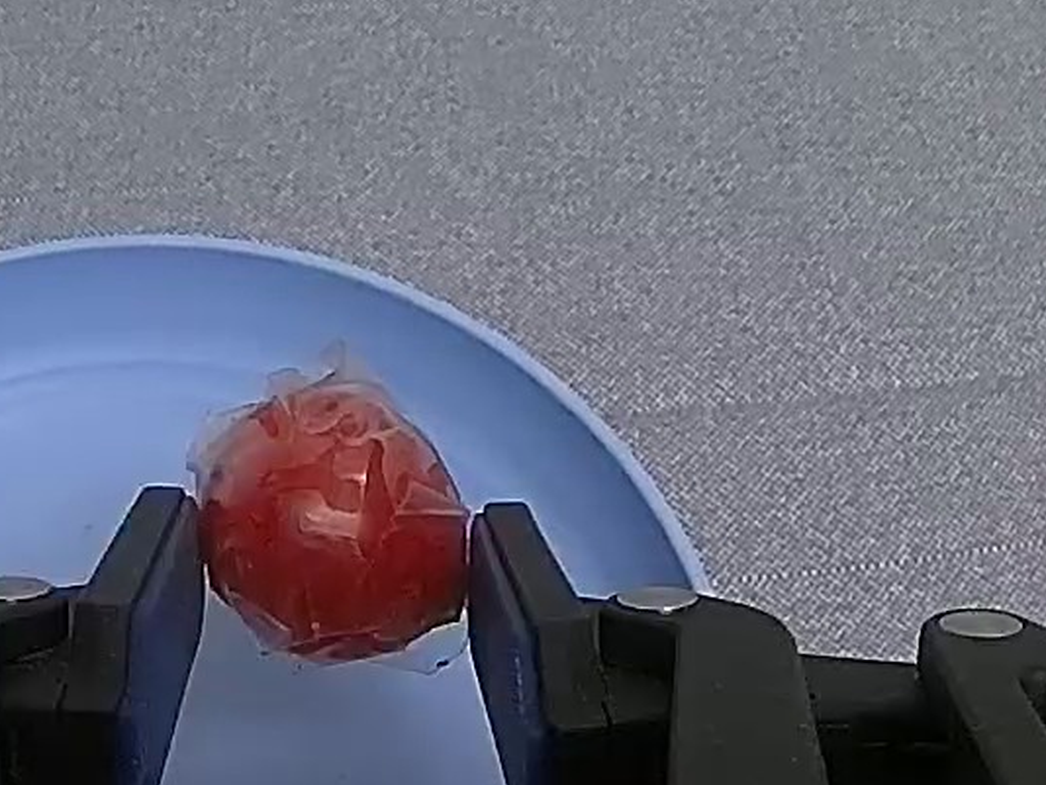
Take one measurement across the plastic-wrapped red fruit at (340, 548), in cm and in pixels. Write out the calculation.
True size ≈ 2.9 cm
Edges: (262, 404), (395, 650)
Size in pixels = sqrt((395 - 262)^2 + (650 - 404)^2) = 280 px
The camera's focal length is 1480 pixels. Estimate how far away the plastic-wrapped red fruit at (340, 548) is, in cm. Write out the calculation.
Depth = focal length * true size / size in pixels = 1480 * 2.9 / 280 = 15.3 cm
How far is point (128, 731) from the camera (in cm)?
9.4
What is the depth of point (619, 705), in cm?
9.5
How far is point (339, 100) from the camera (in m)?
0.322
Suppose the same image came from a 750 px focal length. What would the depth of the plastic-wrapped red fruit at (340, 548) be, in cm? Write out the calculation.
Depth = focal length * true size / size in pixels = 750 * 2.9 / 280 = 7.8 cm
